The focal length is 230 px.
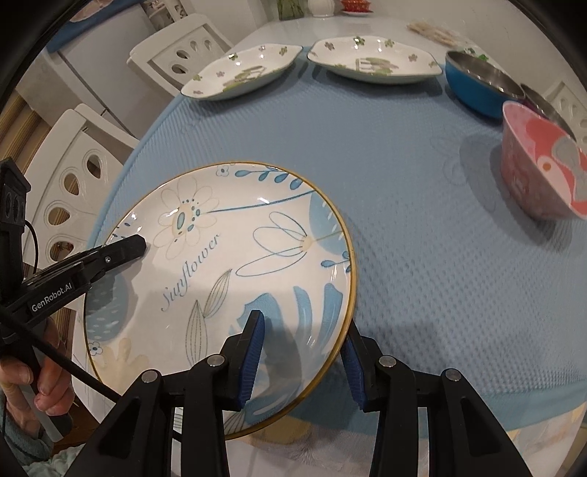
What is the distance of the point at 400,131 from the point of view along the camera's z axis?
0.583 ft

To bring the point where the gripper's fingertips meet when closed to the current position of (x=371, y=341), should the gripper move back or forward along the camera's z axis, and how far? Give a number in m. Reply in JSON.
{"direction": "back", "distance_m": 0.039}

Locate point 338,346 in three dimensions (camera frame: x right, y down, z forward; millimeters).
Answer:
(20, 40, 97)

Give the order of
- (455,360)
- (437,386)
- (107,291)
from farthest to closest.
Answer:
1. (107,291)
2. (455,360)
3. (437,386)

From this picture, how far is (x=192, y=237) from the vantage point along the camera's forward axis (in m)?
0.163

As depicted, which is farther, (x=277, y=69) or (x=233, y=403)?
(x=277, y=69)

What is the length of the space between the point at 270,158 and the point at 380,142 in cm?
10.4

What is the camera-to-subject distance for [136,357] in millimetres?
125

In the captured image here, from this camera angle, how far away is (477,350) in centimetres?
11.0

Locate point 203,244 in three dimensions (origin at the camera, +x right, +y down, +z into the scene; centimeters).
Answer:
(-6.9, -1.1, 16.0)

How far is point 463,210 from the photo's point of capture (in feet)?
0.470

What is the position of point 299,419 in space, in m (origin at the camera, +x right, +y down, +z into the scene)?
(0.003, 0.106, 0.123)

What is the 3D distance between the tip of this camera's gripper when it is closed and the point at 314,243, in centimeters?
4.8

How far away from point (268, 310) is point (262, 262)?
32mm

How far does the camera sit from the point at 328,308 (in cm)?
11.5

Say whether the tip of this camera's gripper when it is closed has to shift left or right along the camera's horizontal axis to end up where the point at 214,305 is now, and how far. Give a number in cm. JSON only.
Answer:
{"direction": "left", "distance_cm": 5.6}

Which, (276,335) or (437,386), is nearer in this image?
(437,386)

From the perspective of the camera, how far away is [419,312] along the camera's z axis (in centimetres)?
13.0

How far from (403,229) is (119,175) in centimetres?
38.3

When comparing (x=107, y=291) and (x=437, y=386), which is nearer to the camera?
(x=437, y=386)

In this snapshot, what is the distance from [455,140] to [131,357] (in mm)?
351

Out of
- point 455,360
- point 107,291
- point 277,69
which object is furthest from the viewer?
point 277,69

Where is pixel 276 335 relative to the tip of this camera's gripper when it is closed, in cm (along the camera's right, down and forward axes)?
(-1.2, 0.7, -0.4)

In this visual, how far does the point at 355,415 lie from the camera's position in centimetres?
11.7

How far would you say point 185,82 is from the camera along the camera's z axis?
1.261 feet

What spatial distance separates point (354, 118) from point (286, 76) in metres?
0.148

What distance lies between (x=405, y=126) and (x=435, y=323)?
0.187 meters
